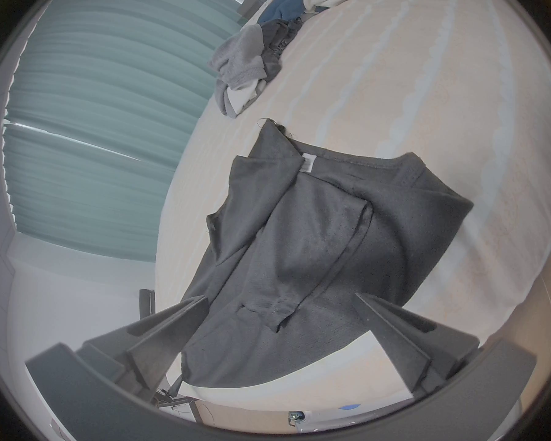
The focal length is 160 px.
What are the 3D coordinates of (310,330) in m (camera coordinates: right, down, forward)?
(0.030, 0.093, 0.117)

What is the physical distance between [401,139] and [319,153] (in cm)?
7.7

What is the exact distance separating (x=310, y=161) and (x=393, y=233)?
0.105 meters

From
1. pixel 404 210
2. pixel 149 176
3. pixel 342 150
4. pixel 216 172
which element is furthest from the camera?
pixel 149 176

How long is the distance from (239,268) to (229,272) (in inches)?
0.90

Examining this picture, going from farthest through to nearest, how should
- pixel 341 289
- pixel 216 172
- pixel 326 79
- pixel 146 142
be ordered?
pixel 146 142 > pixel 216 172 > pixel 326 79 > pixel 341 289

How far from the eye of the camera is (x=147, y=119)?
102.2cm

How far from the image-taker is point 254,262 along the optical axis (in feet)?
0.583

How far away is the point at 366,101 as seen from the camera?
0.118 meters

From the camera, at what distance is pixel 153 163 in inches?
51.73

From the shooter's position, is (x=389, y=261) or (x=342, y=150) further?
(x=342, y=150)

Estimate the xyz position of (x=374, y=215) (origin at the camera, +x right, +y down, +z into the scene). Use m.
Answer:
(0.069, -0.003, 0.100)

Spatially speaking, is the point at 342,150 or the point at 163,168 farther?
the point at 163,168

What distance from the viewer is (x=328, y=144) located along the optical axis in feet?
0.477

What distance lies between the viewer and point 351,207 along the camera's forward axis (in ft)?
0.372

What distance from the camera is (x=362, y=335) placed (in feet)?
0.294

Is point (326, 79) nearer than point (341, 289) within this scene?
No

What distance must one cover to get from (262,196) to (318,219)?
7.5cm

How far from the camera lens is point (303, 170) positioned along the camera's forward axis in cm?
15.9

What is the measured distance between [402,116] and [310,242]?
0.441 ft

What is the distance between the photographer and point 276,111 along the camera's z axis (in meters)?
0.225

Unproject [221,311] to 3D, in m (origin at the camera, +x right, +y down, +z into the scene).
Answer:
(-0.081, 0.137, 0.215)

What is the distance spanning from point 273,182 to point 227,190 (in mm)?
148
